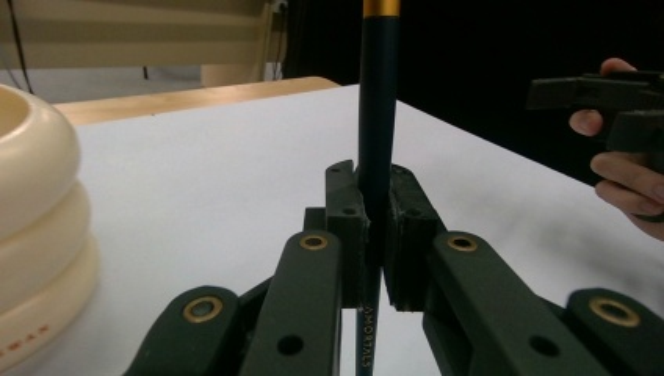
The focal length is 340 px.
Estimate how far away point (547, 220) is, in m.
0.366
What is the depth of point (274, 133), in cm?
39.6
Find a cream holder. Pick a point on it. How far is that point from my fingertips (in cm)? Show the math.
Where the fingertips would meet: at (362, 193), depth ≈ 11.2 cm
Cream holder: at (49, 254), depth ≈ 13.7 cm
Ahead = object depth - fingertip depth = 13.7 - 11.2 = 2.5 cm
Right of the fingertips ≈ -12.5 cm
Down from the fingertips ≈ 2.5 cm
Straight-line distance = sqrt(ahead^2 + right^2 + down^2) = sqrt(2.5^2 + (-12.5)^2 + 2.5^2) = 13.0 cm
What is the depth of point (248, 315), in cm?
6.8
